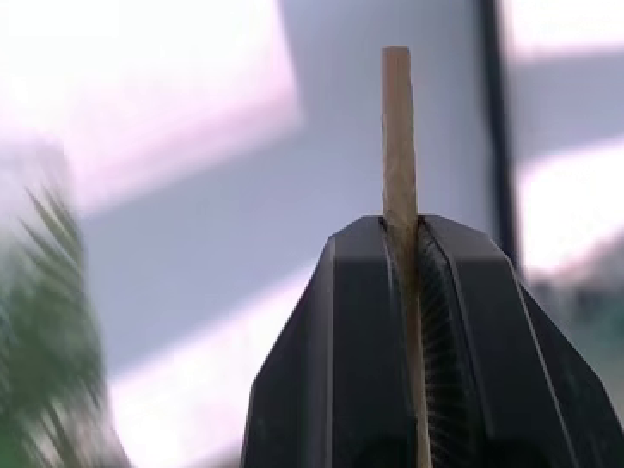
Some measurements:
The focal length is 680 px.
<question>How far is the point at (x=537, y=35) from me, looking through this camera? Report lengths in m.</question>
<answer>1.002 m.</answer>
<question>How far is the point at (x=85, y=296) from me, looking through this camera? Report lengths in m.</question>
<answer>0.489 m.</answer>
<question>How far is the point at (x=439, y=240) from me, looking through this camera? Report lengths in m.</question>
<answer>0.086 m.</answer>
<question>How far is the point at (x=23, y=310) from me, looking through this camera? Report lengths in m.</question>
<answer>0.465 m.</answer>
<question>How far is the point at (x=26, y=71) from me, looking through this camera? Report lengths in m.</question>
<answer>0.675 m.</answer>
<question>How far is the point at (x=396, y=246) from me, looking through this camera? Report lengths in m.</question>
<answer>0.093 m.</answer>
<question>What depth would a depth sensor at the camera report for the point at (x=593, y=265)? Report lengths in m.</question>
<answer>0.711 m.</answer>
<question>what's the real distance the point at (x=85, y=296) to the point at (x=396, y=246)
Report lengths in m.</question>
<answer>0.434 m.</answer>
